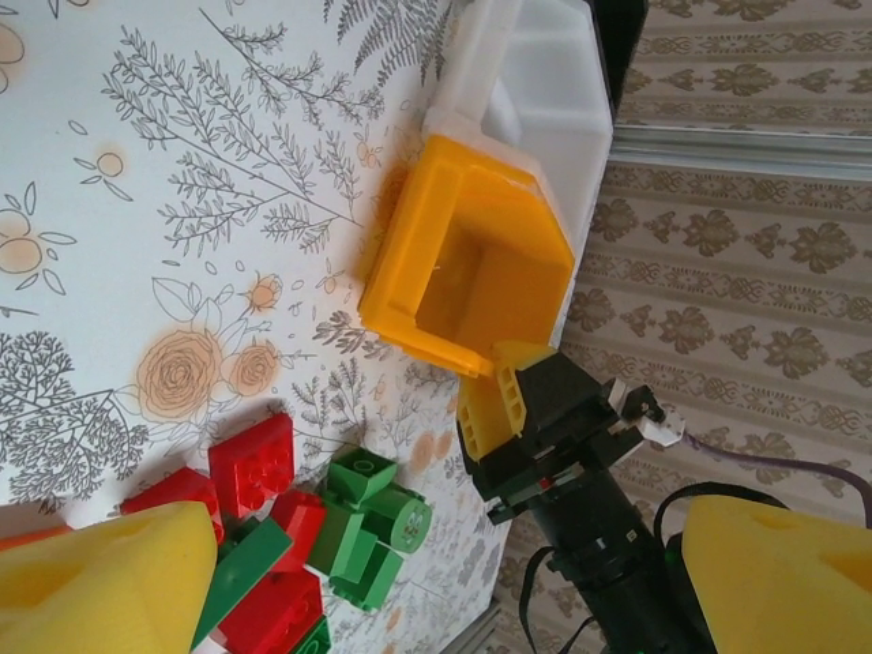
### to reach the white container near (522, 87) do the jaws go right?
Yes

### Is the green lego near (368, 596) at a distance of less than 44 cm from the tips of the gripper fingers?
Yes

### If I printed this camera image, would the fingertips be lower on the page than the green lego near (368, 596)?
No

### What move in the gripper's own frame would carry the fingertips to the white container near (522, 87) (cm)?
Right by 6.2 cm; up by 6.0 cm; forward by 39.7 cm

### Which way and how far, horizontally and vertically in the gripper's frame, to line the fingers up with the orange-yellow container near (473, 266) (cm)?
Right by 2.4 cm; down by 7.5 cm

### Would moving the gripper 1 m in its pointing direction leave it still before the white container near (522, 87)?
No

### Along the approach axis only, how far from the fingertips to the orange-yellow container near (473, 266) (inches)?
13.8 in

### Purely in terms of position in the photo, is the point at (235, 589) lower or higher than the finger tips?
Lower

